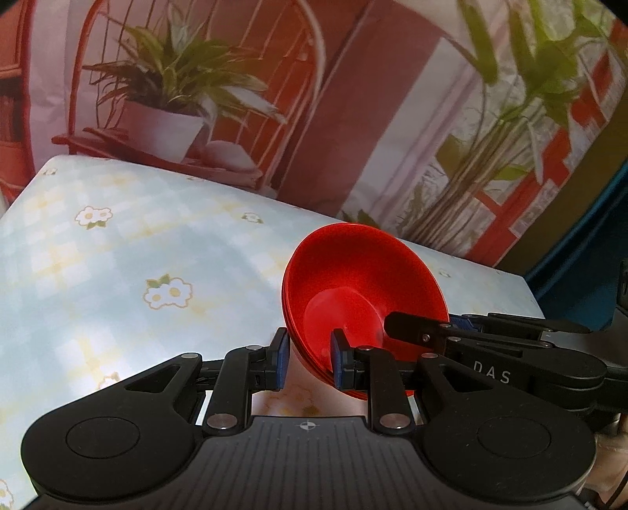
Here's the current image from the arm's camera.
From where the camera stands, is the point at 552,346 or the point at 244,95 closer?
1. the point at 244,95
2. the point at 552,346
2.

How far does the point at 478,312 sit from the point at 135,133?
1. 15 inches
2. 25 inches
2.

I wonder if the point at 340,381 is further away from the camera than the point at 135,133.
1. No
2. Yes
1.

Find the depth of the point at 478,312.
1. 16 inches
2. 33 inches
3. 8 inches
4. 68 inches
1.

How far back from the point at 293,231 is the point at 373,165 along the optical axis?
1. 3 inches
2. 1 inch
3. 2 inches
1.

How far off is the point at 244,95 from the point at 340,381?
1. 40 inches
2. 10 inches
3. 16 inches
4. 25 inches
3.

